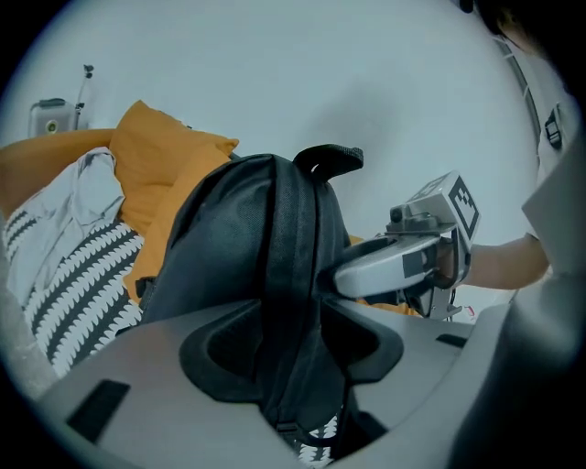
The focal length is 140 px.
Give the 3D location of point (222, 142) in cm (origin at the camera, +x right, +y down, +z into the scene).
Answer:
(-19.8, -25.2, 32.3)

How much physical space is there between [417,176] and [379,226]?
0.28 meters

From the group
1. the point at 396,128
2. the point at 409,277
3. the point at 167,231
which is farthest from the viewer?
the point at 396,128

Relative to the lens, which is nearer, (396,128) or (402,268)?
(402,268)

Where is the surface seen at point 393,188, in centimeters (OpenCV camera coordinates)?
(40.4, -18.1, 48.2)

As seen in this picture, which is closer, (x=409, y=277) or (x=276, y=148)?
(x=409, y=277)

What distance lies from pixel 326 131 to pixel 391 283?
526 mm

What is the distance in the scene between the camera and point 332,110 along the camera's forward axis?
1.282ft

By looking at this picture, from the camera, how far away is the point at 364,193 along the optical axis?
507 mm

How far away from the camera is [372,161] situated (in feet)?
1.49

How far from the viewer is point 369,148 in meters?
0.43

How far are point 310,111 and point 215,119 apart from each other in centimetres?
36.7

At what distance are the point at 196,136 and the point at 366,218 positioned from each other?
0.68 meters

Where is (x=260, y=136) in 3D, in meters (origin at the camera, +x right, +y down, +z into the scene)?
(-0.122, -0.353, 0.440)

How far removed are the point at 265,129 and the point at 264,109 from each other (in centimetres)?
7.9

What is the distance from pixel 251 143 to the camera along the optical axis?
451mm

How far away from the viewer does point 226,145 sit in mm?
330

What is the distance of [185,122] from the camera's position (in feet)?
1.33

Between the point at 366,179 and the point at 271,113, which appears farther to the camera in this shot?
the point at 366,179

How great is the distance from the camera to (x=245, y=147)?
17.95 inches

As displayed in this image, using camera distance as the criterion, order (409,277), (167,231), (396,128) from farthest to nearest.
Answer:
1. (396,128)
2. (167,231)
3. (409,277)

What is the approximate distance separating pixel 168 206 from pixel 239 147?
35.8 centimetres

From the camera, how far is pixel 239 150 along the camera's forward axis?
0.46 m
